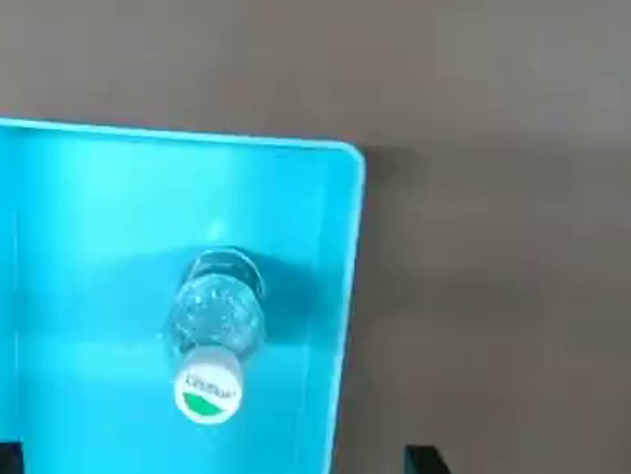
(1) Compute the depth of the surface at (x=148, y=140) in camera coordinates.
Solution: 44.0 cm
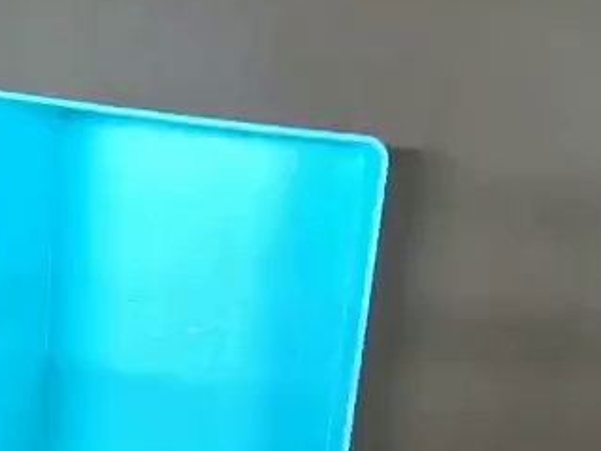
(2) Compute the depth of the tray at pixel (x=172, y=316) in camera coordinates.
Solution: 54.2 cm
